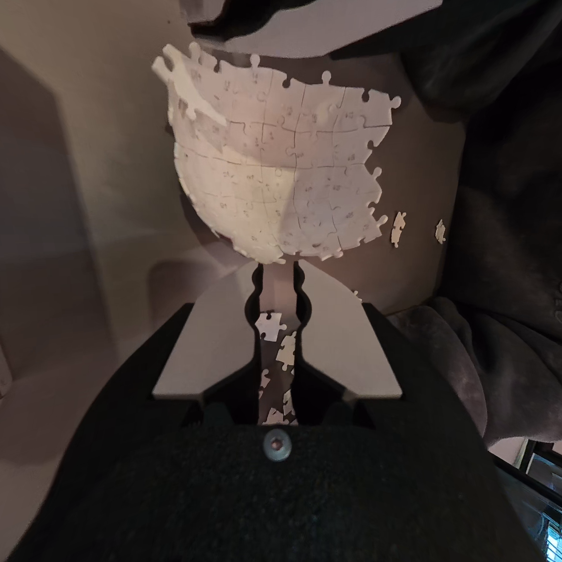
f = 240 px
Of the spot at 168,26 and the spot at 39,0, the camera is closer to the spot at 39,0.
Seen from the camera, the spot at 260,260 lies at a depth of 13.8 cm.
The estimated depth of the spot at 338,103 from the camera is 15.5 cm.
